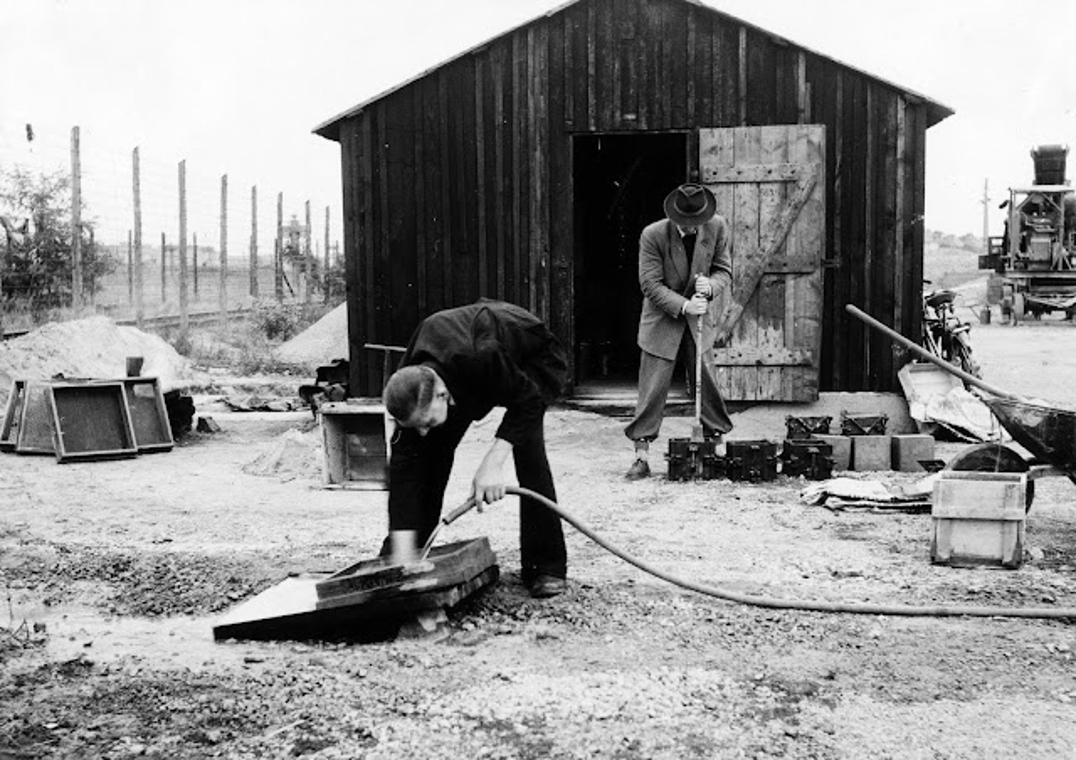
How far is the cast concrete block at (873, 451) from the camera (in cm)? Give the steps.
Edges: (851, 453), (891, 453)
True span: about 31.5 cm
Span in pixels = 891 - 851 = 40 px
Focal length: about 1190 px
Depth = focal length * true span / span in pixels = 1190 * 31.5 / 40 = 937.1 cm
